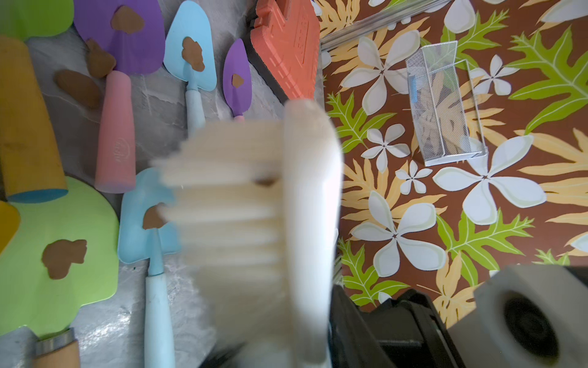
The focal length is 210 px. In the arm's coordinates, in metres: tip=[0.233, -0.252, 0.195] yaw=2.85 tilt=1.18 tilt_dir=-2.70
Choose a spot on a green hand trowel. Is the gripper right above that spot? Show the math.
Green hand trowel: at (58, 258)
Going straight down, the gripper lands at: (114, 264)
Gap right in the picture ≈ -0.035 m
Gap up in the picture ≈ 0.009 m
Picture right, in the arm's axes = (cos(yaw), sin(yaw)) = (cos(2.85), sin(2.85)) = (-0.958, 0.287)
Picture up, in the arm's axes = (-sin(yaw), cos(yaw)) = (-0.287, -0.958)
Move = gap right * picture right + gap up * picture up = -0.035 * (-0.958, 0.287) + 0.009 * (-0.287, -0.958) = (0.031, -0.019) m
Target = tip + move = (0.233, -0.252) + (0.031, -0.019) = (0.264, -0.271) m
Distance to move = sqrt(0.031^2 + (-0.019)^2) = 0.036 m
Lined up (within 0.02 m)? 0.036 >= 0.02, so no
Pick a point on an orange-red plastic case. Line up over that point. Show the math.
Orange-red plastic case: at (282, 42)
Going straight down, the gripper lands at: (114, 264)
Gap right in the picture ≈ 0.173 m
Gap up in the picture ≈ 0.328 m
Picture right, in the arm's axes = (cos(yaw), sin(yaw)) = (cos(2.85), sin(2.85)) = (-0.958, 0.287)
Picture up, in the arm's axes = (-sin(yaw), cos(yaw)) = (-0.287, -0.958)
Move = gap right * picture right + gap up * picture up = 0.173 * (-0.958, 0.287) + 0.328 * (-0.287, -0.958) = (-0.260, -0.265) m
Target = tip + move = (0.233, -0.252) + (-0.260, -0.265) = (-0.027, -0.517) m
Distance to move = sqrt((-0.260)^2 + (-0.265)^2) = 0.371 m
Lined up before the move (within 0.02 m)? 0.371 >= 0.02, so no
